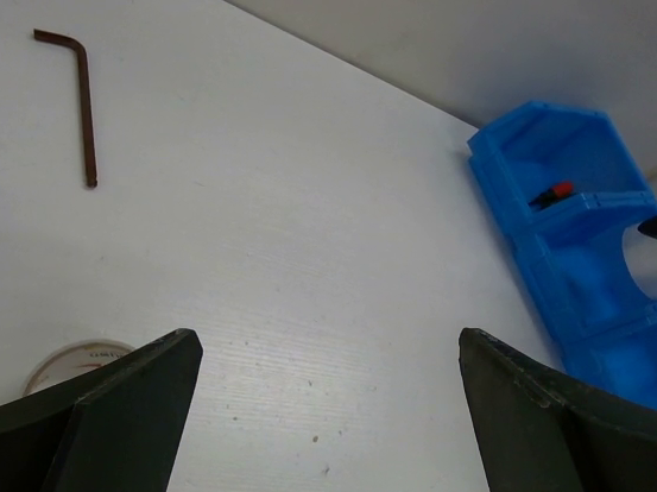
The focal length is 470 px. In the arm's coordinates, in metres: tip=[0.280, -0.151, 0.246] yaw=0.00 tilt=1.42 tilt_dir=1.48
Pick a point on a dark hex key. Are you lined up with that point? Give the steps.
Dark hex key: at (84, 92)
Where the gripper would land, going straight down: (176, 452)
Error right in the picture ≈ -0.129 m
Error up in the picture ≈ 0.289 m
Picture right, in the arm's axes = (cos(yaw), sin(yaw)) = (cos(0.00), sin(0.00)) = (1.000, 0.000)
Picture up, in the arm's axes = (-sin(yaw), cos(yaw)) = (0.000, 1.000)
Move = error right · picture right + error up · picture up = -0.129 · (1.000, 0.000) + 0.289 · (0.000, 1.000) = (-0.129, 0.289) m
Target = tip + move = (0.280, -0.151) + (-0.129, 0.289) = (0.151, 0.138) m
Length of the move = √((-0.129)² + 0.289²) = 0.316 m
Lined up (within 0.02 m)? 0.316 ≥ 0.02, so no
